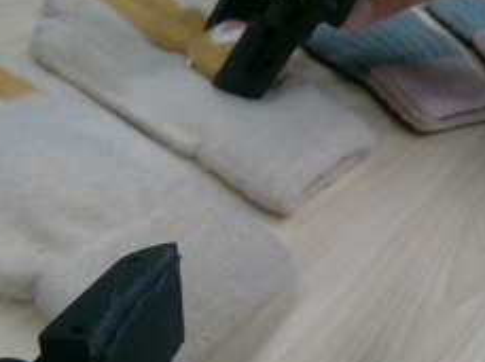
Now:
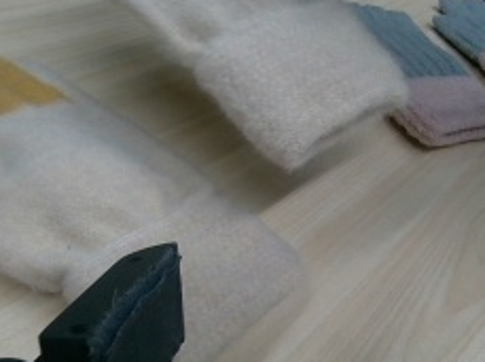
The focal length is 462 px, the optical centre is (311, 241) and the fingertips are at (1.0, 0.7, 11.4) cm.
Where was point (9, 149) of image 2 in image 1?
out of view
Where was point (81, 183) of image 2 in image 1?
[52, 181]
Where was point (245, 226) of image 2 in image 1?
[231, 222]
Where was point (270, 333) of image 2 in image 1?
[260, 335]
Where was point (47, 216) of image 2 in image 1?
[16, 218]
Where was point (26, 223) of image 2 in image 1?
out of view
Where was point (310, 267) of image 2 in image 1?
[301, 263]
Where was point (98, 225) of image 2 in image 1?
[72, 226]
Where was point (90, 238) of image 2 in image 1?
[63, 240]
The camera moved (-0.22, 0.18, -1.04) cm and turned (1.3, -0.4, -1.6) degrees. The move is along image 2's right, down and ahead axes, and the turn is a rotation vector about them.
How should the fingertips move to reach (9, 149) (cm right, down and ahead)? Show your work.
Match in image 1: out of view, so can't triangulate
Estimated depth ≈ 17.4 cm
Right of the camera = (x − centre x) × depth / focal length = (9 − 311) × 17.4 / 462 = -11.4 cm
Down from the camera = (y − centre y) × depth / focal length = (149 − 241) × 17.4 / 462 = -3.5 cm
From the fingertips = (right, down, depth) − fingertips = (-11.4, -3.5, 17.4) − (1.0, 0.7, 11.4) = (-12.4, -4.2, 6.0) cm
Between the fingers? no
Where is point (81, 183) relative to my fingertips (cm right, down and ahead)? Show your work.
Match in image 1: (52, 181)
Lens distortion: small
Corrected for the turn = (52, 181) rotated by (-1.3, 0.4, 1.6) degrees = (59, 185)
Shift in x = 59 − 81 = -22 px
Pixels from centre = 59 − 311 = -252 px
Depth = (focal length × move right − pixels from centre × move ahead) / shift = (462 × (-0.22) − (-252) × (-1.04)) / (-22) = (-101.64 − 262.08) / (-22) = -363.72 / (-22) = 16.5 cm
Right of the camera = (x − centre x) × depth / focal length = (81 − 311) × 16.5 / 462 = -8.2 cm
Down from the camera = (y − centre y) × depth / focal length = (183 − 241) × 16.5 / 462 = -2.1 cm
From the fingertips = (right, down, depth) − fingertips = (-8.2, -2.1, 16.5) − (1.0, 0.7, 11.4) = (-9.2, -2.8, 5.1) cm
Between the fingers? no
